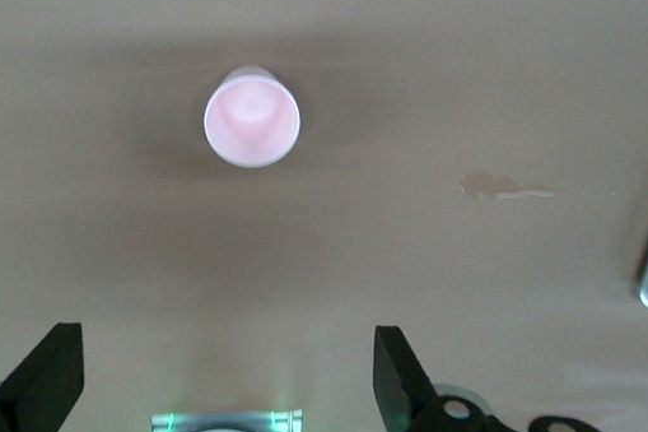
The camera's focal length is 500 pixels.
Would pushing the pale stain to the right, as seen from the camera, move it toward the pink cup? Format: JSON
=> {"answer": "no"}
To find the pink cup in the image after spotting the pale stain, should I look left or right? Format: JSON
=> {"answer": "left"}
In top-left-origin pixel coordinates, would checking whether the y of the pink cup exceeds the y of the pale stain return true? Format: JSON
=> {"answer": "no"}
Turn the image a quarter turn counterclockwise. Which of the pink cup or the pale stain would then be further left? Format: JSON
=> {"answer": "the pink cup"}
